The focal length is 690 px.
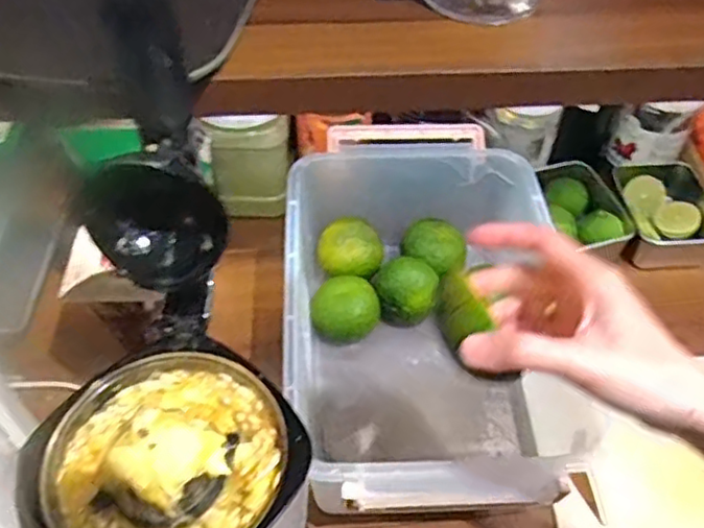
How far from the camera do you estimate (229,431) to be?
0.475 m

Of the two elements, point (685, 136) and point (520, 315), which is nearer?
point (520, 315)

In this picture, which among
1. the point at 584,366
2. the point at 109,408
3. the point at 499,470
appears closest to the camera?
the point at 584,366

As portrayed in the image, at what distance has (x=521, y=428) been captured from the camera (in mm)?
655

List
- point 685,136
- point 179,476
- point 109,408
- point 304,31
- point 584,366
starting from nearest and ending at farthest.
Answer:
1. point 584,366
2. point 179,476
3. point 109,408
4. point 304,31
5. point 685,136

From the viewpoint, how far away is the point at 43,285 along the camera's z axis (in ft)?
2.322

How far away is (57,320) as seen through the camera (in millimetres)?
721

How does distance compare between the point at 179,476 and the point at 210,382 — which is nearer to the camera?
the point at 179,476

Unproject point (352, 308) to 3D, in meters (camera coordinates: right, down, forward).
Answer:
(0.001, 0.045, 0.699)

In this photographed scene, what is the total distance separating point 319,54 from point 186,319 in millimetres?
222

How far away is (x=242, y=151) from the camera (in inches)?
30.58

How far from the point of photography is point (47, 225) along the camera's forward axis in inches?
27.20

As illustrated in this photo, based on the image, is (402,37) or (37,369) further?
(37,369)

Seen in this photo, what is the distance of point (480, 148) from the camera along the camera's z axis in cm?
76.3

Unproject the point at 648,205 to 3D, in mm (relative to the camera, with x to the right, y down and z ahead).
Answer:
(357, -71, 832)

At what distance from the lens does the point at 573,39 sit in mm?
539

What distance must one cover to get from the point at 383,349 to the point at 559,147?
34.4cm

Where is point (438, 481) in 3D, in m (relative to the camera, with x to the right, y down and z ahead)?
(0.065, 0.164, 0.519)

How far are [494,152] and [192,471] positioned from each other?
0.470m

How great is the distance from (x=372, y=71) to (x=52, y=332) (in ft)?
1.446

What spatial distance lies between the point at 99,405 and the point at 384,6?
37.8 cm

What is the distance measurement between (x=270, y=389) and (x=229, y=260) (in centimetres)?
37.6

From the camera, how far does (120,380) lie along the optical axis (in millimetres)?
492
